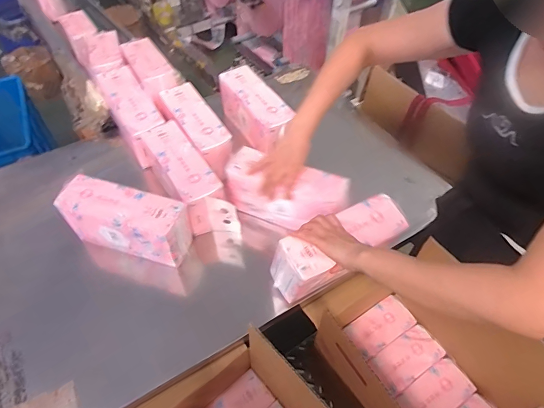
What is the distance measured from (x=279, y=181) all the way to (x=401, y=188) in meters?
0.35

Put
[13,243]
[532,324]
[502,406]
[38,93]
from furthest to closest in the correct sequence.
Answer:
1. [38,93]
2. [13,243]
3. [502,406]
4. [532,324]

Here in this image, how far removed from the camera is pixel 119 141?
1.06 metres

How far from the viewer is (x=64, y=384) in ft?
2.11

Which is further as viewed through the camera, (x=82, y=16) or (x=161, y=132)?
(x=82, y=16)

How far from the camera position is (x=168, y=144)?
859 mm

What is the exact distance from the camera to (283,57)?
2085 millimetres

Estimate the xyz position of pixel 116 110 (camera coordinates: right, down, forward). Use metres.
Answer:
(-0.382, -0.231, 0.910)

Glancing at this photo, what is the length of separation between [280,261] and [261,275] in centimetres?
16.6

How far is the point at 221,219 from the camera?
0.82 metres

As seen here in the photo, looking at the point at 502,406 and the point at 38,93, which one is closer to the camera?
the point at 502,406

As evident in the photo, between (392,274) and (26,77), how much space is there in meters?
2.37

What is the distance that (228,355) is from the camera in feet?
2.33

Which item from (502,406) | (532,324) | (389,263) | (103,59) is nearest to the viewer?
(532,324)

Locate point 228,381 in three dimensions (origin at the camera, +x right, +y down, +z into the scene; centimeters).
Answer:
(-9.2, 37.3, 77.4)

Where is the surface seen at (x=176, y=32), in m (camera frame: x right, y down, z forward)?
(-0.631, -1.131, 2.438)

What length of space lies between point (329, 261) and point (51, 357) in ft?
1.75

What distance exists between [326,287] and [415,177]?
0.40 m

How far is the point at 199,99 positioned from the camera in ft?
3.06

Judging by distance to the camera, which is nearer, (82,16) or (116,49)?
(116,49)

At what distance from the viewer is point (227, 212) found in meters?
0.79

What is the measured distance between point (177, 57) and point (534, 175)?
7.684 feet

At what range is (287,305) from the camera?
2.409 feet
